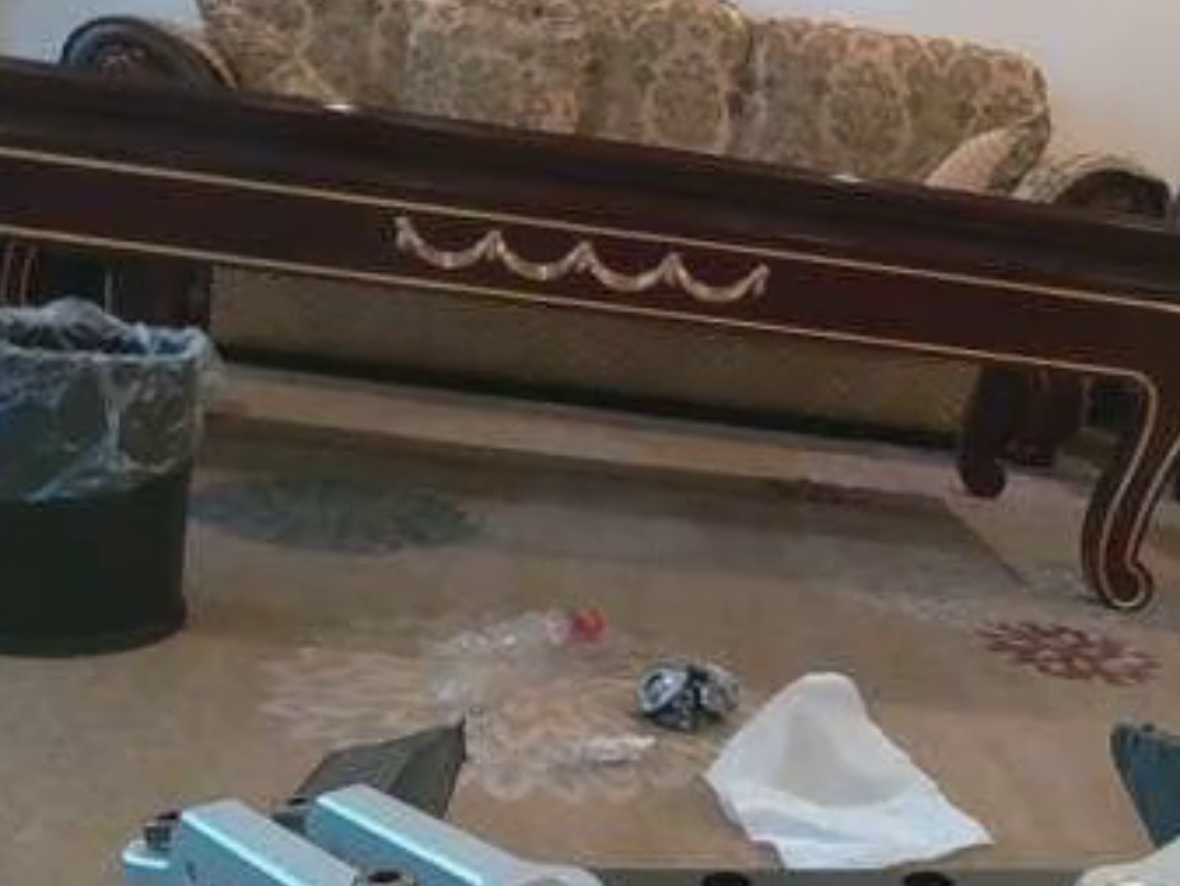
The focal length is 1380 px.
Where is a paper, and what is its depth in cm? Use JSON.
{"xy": [817, 786], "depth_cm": 107.4}
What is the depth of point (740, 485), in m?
2.311
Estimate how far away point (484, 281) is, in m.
1.629
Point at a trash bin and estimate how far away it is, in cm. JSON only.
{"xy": [54, 418], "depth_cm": 112.3}
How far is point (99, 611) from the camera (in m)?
1.184
